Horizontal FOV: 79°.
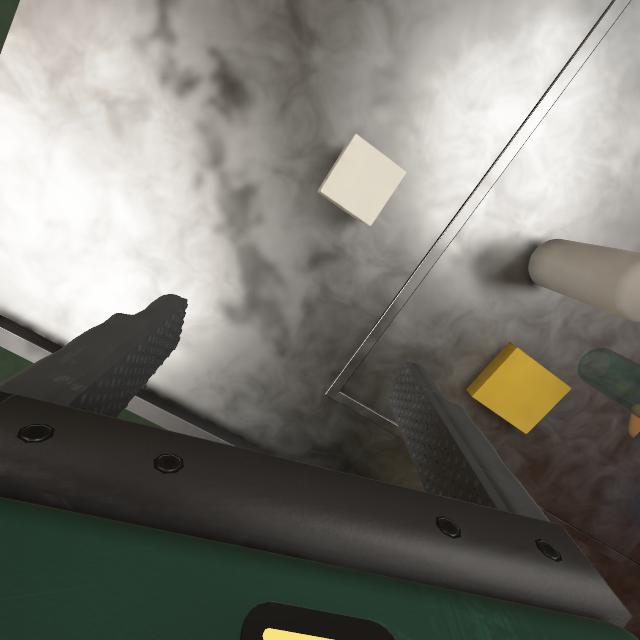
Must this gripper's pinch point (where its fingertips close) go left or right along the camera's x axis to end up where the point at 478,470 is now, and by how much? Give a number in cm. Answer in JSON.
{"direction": "right", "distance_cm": 5.9}

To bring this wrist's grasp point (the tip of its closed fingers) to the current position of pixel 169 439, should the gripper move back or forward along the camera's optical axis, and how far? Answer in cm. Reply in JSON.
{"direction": "back", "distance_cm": 11.6}

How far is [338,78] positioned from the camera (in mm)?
472

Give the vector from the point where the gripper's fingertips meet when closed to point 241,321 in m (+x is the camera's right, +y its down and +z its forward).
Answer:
(-0.102, -0.014, 0.379)

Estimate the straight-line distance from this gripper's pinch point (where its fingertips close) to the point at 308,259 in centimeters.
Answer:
36.9

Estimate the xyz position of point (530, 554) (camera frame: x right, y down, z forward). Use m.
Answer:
(0.038, 0.042, 0.070)

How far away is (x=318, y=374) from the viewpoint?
0.595 meters

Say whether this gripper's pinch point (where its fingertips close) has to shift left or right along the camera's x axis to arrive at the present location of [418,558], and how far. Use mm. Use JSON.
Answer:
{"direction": "right", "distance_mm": 28}

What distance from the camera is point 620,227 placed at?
54.3 centimetres

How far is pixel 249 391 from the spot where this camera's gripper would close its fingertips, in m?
0.436

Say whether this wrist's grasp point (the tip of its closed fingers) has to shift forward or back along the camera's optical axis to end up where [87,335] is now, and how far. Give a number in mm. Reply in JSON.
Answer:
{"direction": "back", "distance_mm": 70}

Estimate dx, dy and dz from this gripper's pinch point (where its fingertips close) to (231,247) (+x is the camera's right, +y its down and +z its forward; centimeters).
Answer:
(-10.9, -11.6, 34.5)

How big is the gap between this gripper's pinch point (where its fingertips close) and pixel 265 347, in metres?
0.399

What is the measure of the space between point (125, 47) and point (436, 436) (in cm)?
55.2

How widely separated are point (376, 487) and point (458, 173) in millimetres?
523

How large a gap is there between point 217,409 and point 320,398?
0.163 m

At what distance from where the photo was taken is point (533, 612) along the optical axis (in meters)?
0.058

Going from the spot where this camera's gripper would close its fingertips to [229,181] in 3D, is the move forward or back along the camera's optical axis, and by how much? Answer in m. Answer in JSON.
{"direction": "forward", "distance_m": 0.319}

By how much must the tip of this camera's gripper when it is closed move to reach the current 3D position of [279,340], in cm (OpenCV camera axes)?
(-4.8, 1.5, 39.0)

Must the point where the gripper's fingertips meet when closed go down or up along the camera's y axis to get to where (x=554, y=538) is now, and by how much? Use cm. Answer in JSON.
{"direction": "down", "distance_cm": 2.7}
